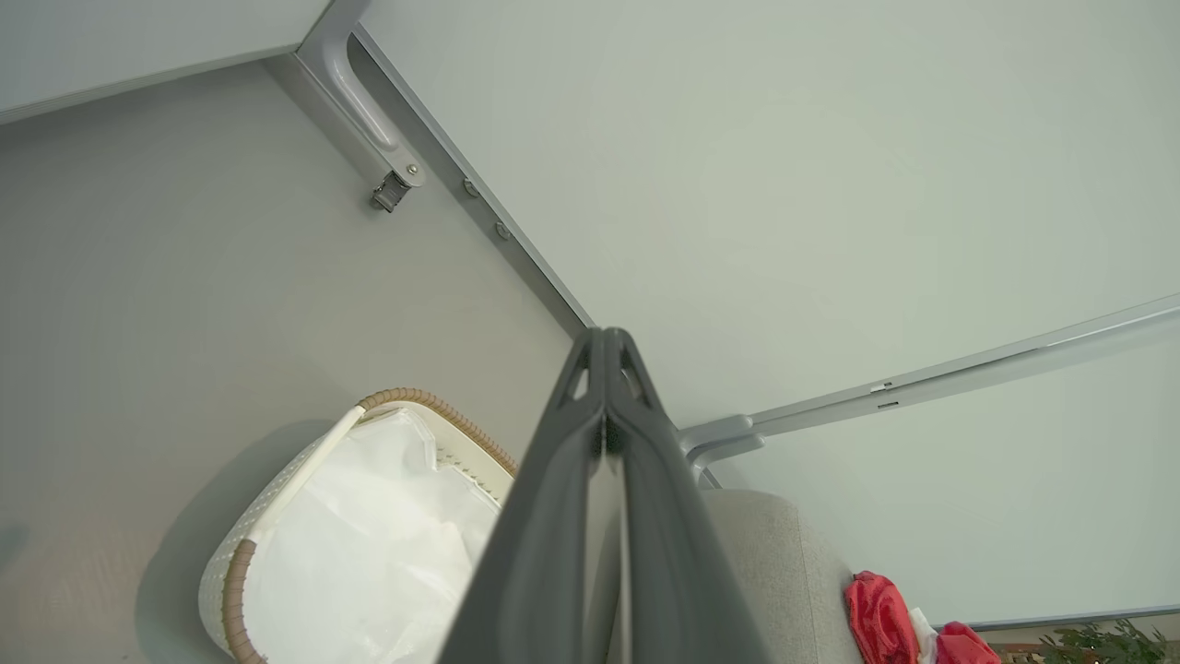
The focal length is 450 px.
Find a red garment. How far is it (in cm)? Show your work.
Position in the image: (879, 616)
Edges: (852, 629), (907, 611)
Span in pixels = sqrt((907 - 852)^2 + (629 - 611)^2) = 58 px
Real span ≈ 7.5 cm
Depth = focal length * real span / span in pixels = 450 * 7.5 / 58 = 58.2 cm
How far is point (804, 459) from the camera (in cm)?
99.9
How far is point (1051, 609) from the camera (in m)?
1.088
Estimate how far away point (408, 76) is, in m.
0.666
